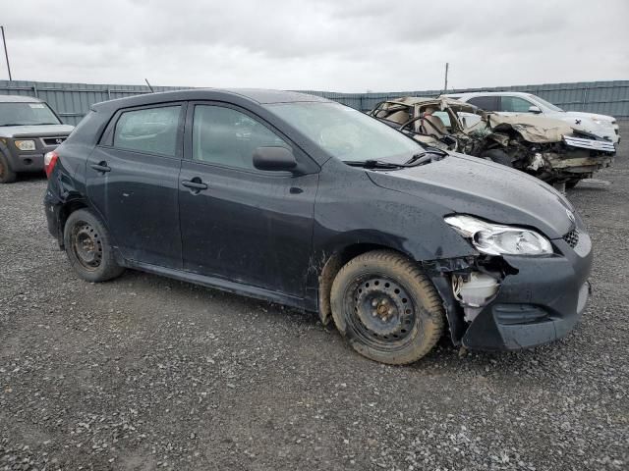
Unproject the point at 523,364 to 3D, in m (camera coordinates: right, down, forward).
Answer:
(1.30, 0.81, 3.00)

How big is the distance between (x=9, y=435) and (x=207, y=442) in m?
1.02

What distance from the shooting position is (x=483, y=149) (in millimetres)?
8242

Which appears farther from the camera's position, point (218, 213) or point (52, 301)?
point (52, 301)

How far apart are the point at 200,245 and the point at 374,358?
1527 mm

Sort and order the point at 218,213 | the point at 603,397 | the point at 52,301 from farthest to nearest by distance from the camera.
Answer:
1. the point at 52,301
2. the point at 218,213
3. the point at 603,397

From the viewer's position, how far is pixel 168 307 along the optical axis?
3.94 metres

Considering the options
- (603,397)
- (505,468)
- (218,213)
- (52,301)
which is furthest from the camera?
(52,301)

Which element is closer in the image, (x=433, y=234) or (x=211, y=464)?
(x=211, y=464)

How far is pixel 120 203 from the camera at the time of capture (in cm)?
396

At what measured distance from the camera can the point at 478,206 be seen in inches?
108

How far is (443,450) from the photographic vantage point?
228cm

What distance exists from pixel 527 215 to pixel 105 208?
3262 mm

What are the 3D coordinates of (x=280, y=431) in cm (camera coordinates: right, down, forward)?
(-17, 99, 244)

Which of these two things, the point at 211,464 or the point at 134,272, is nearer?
the point at 211,464

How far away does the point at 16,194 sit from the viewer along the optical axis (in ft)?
29.7

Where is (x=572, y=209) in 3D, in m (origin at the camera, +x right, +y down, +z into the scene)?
(1.83, -0.18, 3.41)

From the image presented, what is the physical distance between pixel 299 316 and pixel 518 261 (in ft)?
5.63

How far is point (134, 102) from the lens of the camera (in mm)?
4070

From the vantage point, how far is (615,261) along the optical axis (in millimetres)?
4914

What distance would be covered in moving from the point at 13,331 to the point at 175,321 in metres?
1.18

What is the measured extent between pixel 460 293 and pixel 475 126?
21.3ft

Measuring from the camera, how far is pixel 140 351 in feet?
10.6
